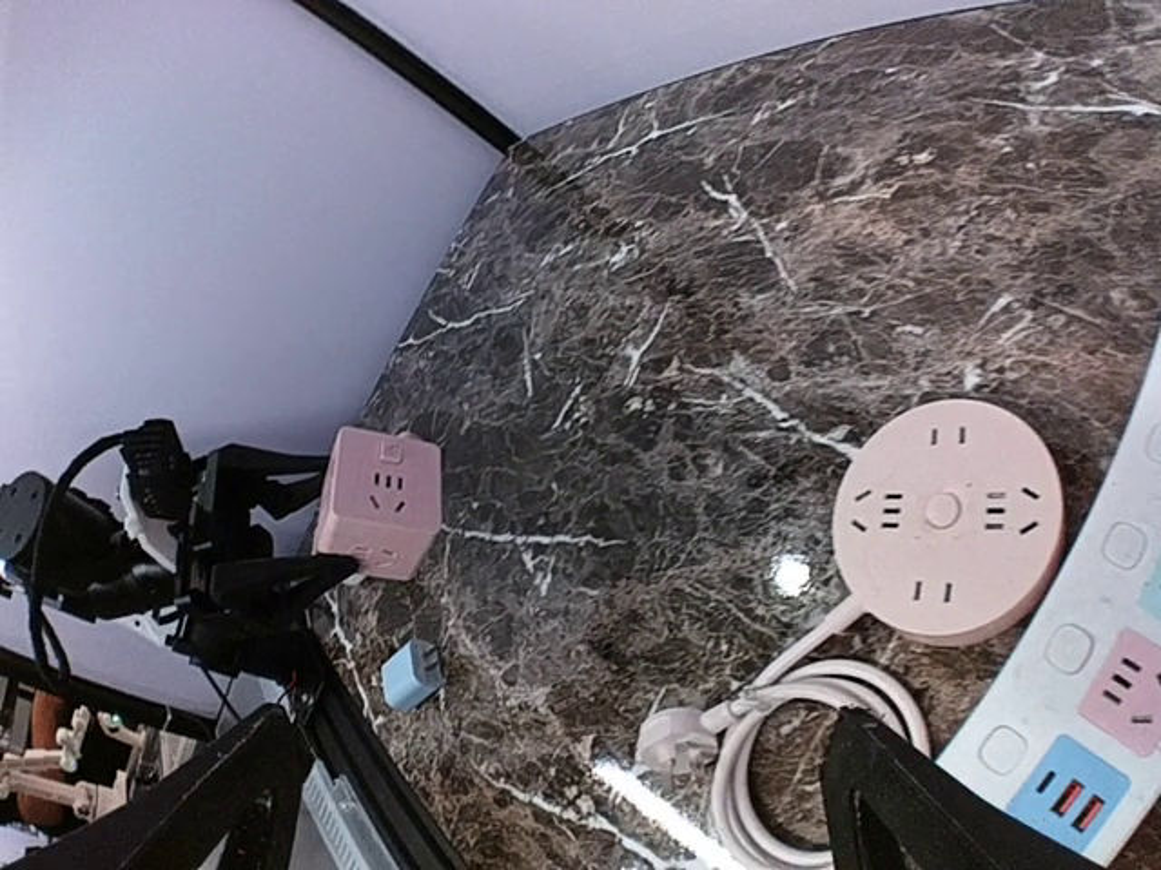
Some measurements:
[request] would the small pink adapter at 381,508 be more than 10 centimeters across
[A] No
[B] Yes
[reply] [A]
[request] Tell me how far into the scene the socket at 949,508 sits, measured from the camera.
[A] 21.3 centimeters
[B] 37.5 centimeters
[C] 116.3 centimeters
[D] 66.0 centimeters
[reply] [A]
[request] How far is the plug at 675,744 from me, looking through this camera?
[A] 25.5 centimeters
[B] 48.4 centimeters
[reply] [A]
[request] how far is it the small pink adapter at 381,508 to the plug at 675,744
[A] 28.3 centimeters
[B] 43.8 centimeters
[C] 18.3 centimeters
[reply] [C]
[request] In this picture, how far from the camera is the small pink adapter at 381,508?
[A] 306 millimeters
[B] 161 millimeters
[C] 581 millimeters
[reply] [A]
